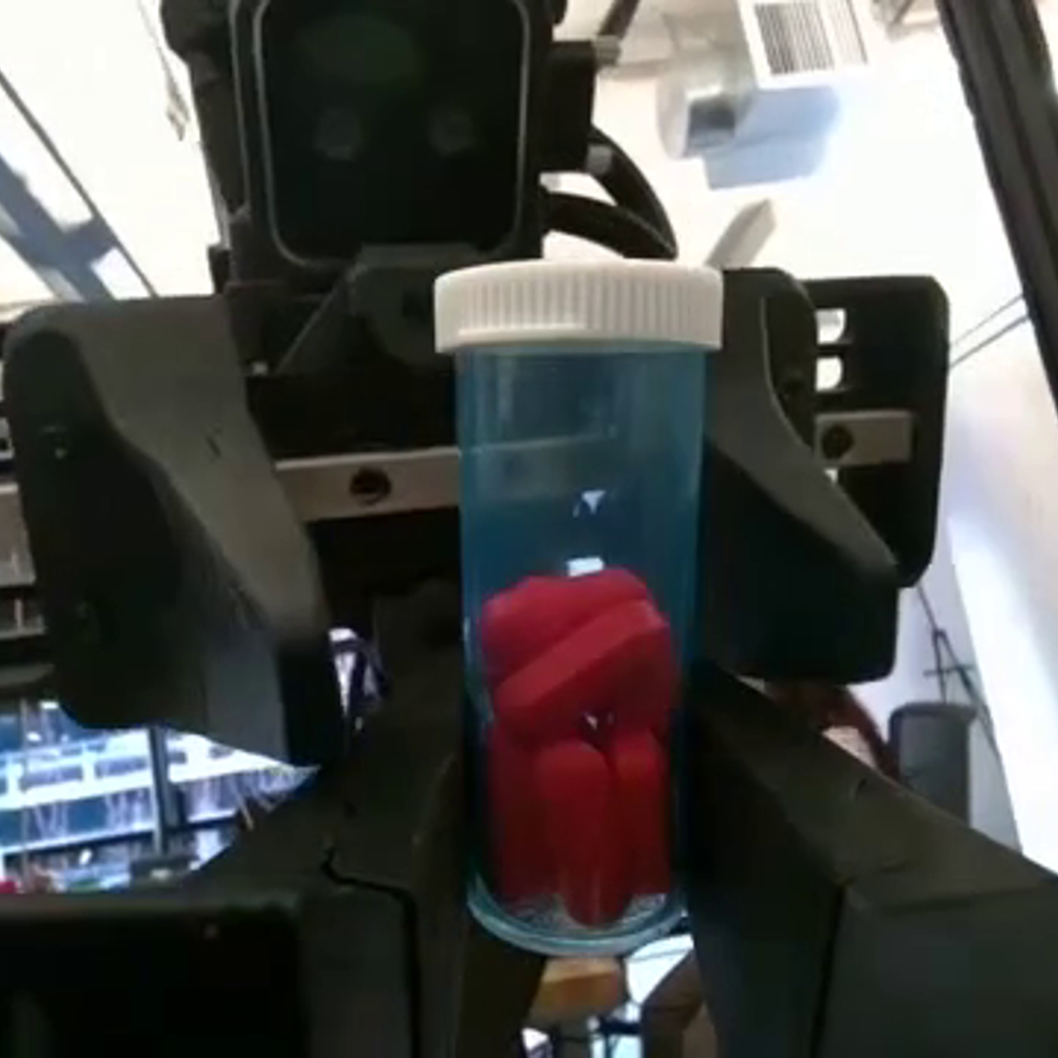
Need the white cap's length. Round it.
3 centimetres, roughly.

